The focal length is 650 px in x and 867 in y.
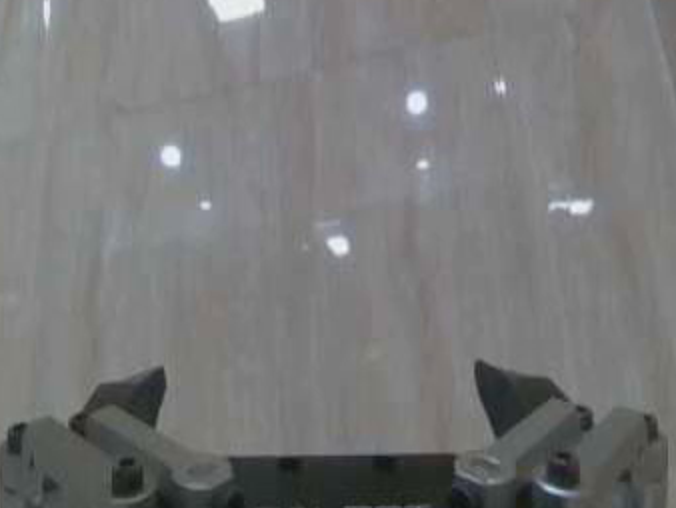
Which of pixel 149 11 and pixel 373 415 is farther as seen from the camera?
pixel 149 11

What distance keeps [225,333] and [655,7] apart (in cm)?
57.1

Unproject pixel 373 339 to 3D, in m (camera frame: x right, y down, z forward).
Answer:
(0.036, 0.068, 0.714)

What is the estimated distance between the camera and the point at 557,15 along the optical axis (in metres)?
0.779

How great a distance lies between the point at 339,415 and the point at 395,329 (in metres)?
0.092

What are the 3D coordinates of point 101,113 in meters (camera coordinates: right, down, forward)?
(-0.328, -0.146, 0.863)

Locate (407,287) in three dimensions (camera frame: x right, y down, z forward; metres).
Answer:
(0.074, 0.026, 0.723)

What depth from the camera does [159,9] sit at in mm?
888

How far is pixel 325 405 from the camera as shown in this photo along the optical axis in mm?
703

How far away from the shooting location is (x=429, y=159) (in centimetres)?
76.1

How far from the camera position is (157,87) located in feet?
2.808

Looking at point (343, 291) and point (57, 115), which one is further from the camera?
point (57, 115)

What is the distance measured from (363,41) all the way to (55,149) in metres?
0.435

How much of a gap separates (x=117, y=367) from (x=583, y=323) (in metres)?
0.523

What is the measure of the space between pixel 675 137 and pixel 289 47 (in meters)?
0.458

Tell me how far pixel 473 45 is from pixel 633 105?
0.186m

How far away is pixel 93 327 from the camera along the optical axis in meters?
0.787

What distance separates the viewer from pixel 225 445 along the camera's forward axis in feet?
2.345

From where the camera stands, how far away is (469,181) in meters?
0.744

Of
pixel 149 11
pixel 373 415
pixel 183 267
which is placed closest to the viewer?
pixel 373 415

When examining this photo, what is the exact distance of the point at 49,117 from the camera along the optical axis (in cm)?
87.7

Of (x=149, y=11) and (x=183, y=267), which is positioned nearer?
(x=183, y=267)

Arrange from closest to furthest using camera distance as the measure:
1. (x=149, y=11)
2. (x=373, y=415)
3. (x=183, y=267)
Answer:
(x=373, y=415), (x=183, y=267), (x=149, y=11)
